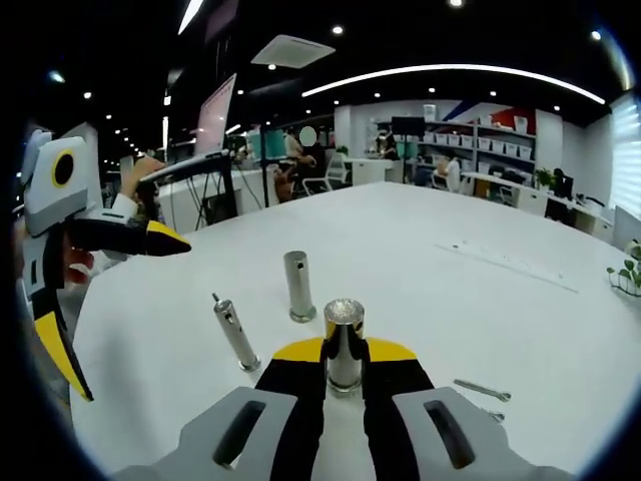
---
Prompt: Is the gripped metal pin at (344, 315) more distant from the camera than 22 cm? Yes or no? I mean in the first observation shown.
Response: no

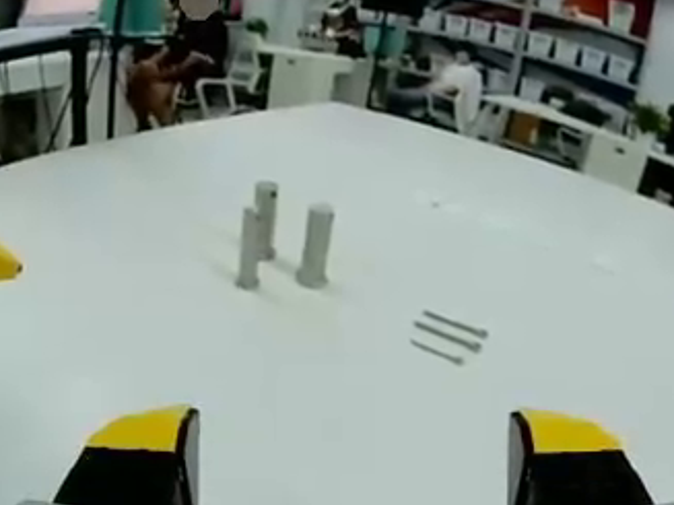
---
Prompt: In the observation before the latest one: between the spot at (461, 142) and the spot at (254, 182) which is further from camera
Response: spot at (461, 142)

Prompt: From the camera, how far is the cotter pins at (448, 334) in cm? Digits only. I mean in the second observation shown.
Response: 31.5

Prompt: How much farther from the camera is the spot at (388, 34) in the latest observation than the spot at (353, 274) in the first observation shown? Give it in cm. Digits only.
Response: 374.7

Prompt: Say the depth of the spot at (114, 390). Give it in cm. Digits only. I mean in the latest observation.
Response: 21.3

